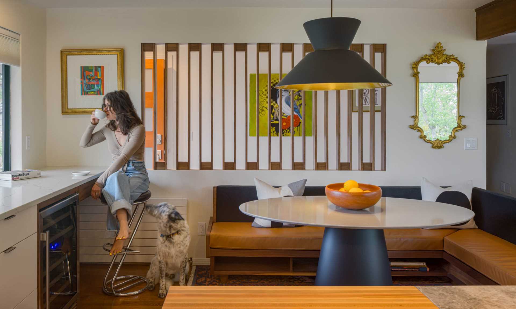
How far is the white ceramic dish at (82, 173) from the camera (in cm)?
294.5
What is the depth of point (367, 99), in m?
4.38
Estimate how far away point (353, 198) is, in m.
2.08
